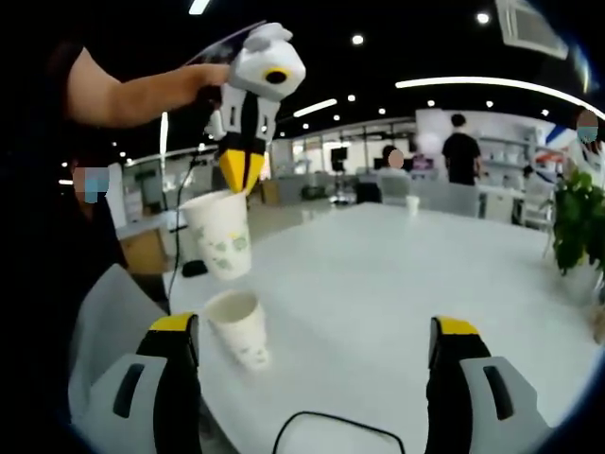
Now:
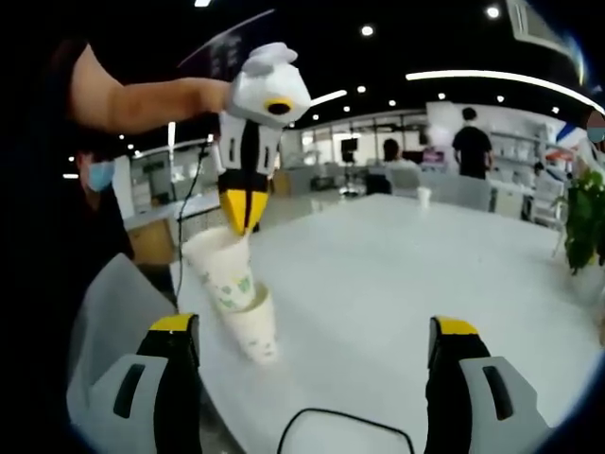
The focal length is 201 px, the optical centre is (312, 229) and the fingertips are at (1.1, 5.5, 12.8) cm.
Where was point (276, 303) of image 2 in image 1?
[267, 310]
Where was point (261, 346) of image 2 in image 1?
[253, 353]
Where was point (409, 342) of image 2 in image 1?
[402, 346]
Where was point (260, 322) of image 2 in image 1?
[251, 331]
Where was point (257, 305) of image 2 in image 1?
[248, 315]
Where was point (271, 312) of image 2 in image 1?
[263, 320]
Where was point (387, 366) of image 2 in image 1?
[380, 369]
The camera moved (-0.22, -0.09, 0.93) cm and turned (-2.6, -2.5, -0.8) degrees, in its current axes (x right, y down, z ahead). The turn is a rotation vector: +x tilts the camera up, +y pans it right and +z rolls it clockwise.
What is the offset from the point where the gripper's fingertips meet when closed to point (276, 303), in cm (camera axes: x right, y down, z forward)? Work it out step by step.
In image 1: (267, 310)
Lens distortion: small
Without the rotation = (267, 310) rotated by (2.6, 2.5, 0.8) degrees = (276, 298)
Shift in y = 298 - 303 = -5 px, too small to triangulate
Depth by eye ≈ 35.7 cm
Right of the camera ≈ -6.8 cm
Down from the camera ≈ 13.8 cm
From the fingertips = (right, down, depth) - fingertips = (-6.8, 13.8, 35.7) - (1.1, 5.5, 12.8) = (-7.9, 8.3, 22.9) cm
Between the fingers? no
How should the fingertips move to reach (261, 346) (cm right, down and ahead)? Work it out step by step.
In image 1: (253, 353)
Lens distortion: too large to triangulate
Depth by eye ≈ 22.0 cm
Right of the camera ≈ -6.5 cm
Down from the camera ≈ 14.9 cm
From the fingertips = (right, down, depth) - fingertips = (-6.5, 14.9, 22.0) - (1.1, 5.5, 12.8) = (-7.6, 9.4, 9.2) cm
Between the fingers? no
